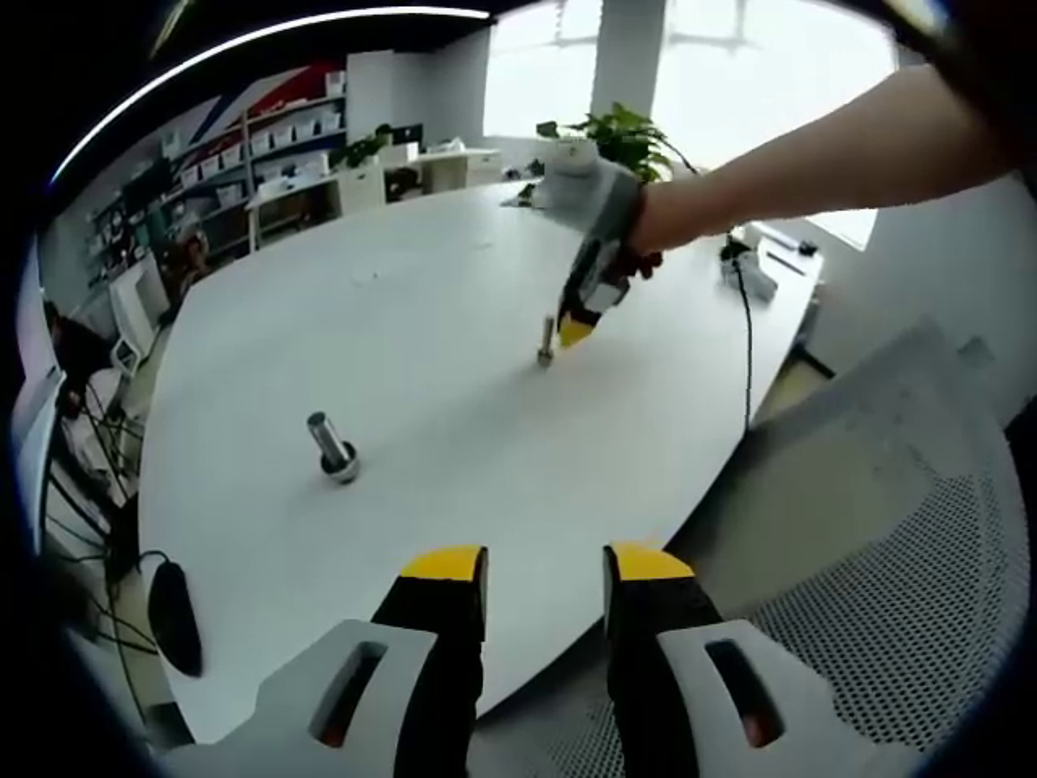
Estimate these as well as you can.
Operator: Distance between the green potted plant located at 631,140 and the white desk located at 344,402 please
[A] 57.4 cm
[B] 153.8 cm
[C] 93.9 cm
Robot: [C] 93.9 cm
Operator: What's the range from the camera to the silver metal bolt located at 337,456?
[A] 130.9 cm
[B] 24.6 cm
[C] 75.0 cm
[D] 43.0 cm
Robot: [B] 24.6 cm
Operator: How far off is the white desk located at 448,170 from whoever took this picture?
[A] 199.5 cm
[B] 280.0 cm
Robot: [B] 280.0 cm
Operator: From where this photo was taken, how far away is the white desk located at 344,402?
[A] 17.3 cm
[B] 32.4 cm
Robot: [B] 32.4 cm
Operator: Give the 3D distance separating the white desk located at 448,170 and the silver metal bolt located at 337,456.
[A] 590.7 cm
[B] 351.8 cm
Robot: [B] 351.8 cm
